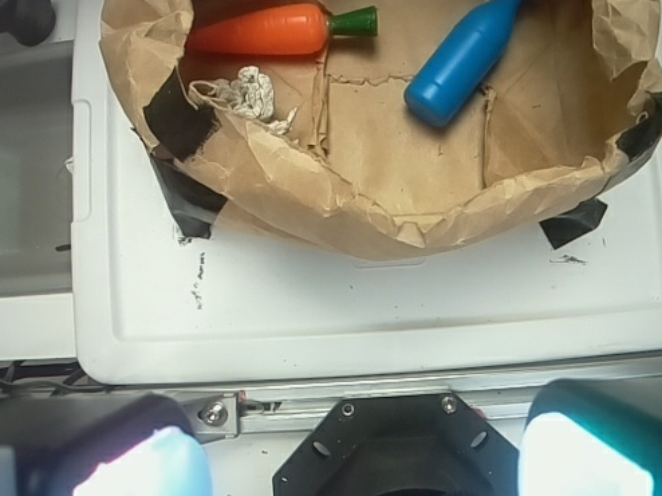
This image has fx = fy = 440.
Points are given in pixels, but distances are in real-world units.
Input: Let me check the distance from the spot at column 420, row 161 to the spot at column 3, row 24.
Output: Roughly 0.305 meters in a straight line.
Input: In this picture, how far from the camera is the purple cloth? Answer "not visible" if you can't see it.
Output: not visible
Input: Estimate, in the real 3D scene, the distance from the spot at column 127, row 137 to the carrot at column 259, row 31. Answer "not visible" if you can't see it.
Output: About 0.110 meters, straight-line.
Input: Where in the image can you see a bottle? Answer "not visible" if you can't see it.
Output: column 472, row 50
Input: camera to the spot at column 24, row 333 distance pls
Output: Approximately 0.293 meters.
